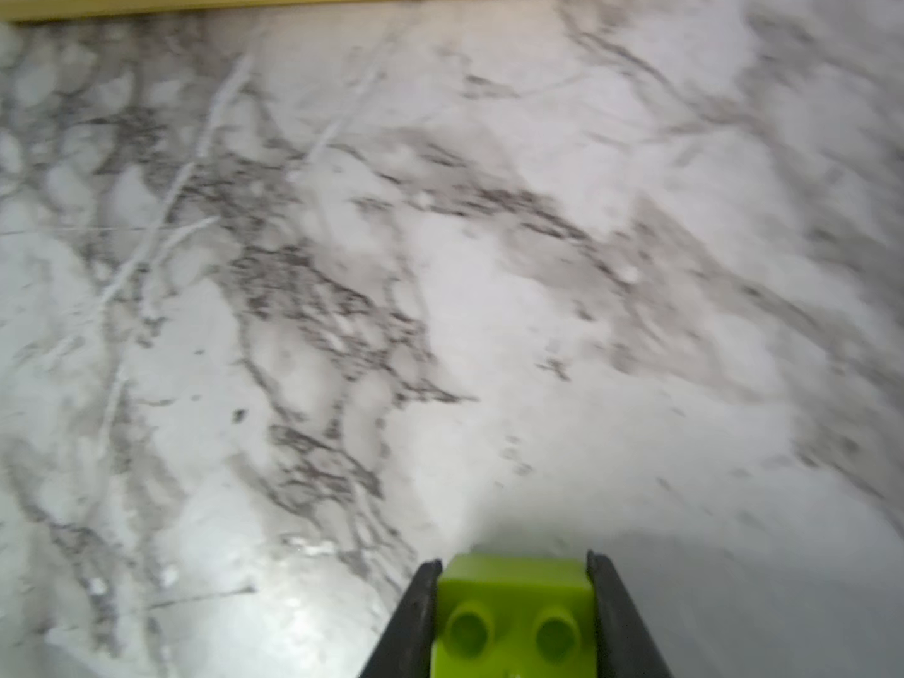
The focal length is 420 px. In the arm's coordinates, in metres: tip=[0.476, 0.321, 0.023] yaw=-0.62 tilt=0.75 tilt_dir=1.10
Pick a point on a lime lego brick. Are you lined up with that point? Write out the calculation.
Lime lego brick: at (513, 636)
Spot straight below the gripper: (510, 590)
Error right in the picture ≈ 0.004 m
Error up in the picture ≈ -0.003 m
Picture right, in the arm's axes = (cos(yaw), sin(yaw)) = (cos(-0.62), sin(-0.62)) = (0.814, -0.581)
Picture up, in the arm's axes = (-sin(yaw), cos(yaw)) = (0.581, 0.814)
Move = error right · picture right + error up · picture up = 0.004 · (0.814, -0.581) + (-0.003) · (0.581, 0.814) = (0.002, -0.005) m
Target = tip + move = (0.476, 0.321) + (0.002, -0.005) = (0.478, 0.316) m
Length of the move = √(0.002² + (-0.005)²) = 0.005 m
Lined up (within 0.02 m)? 0.005 < 0.02, so yes
